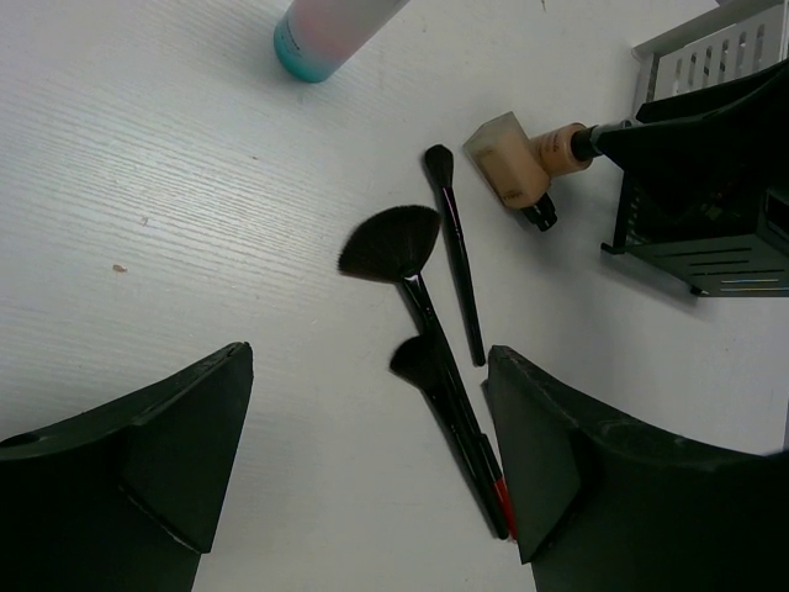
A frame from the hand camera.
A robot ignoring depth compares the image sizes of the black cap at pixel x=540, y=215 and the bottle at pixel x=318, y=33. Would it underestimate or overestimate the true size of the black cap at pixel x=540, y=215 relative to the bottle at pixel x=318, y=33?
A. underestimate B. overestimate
A
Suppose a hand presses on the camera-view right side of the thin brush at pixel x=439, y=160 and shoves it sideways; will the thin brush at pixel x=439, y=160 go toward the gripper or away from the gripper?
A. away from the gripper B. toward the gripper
B
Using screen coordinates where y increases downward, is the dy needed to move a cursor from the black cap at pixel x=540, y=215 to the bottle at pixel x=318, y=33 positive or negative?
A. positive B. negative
B
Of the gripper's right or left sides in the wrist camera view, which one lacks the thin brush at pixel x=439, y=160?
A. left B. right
A
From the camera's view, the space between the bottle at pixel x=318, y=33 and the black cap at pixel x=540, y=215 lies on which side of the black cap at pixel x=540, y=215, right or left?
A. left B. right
A
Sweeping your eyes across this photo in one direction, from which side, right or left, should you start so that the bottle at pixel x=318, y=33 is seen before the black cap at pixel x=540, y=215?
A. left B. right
A
